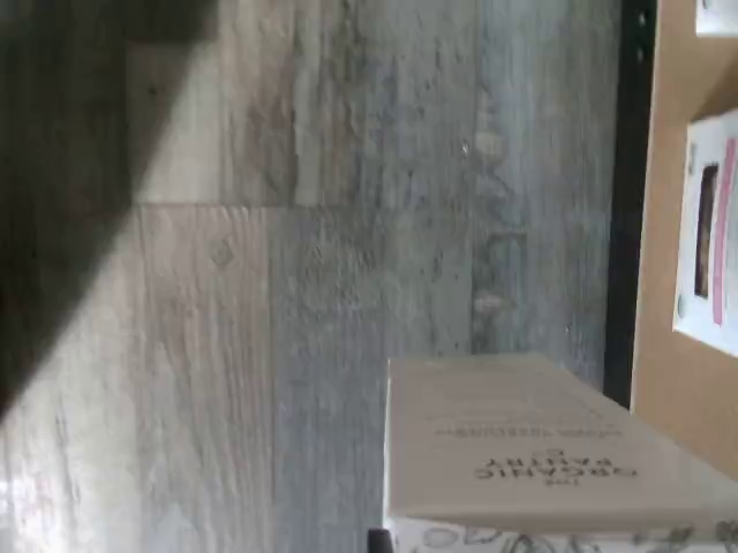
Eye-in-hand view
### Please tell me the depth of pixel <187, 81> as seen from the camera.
47.4 centimeters

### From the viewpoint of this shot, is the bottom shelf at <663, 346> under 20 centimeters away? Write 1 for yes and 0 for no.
0

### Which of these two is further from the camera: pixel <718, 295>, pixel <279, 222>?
pixel <279, 222>

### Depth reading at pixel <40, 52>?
47.4 centimeters

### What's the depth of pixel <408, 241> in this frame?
48.5 centimeters

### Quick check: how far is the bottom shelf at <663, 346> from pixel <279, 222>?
26.2 centimeters

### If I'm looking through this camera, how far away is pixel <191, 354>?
49.5 centimeters

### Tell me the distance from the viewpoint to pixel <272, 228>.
48.4 centimeters

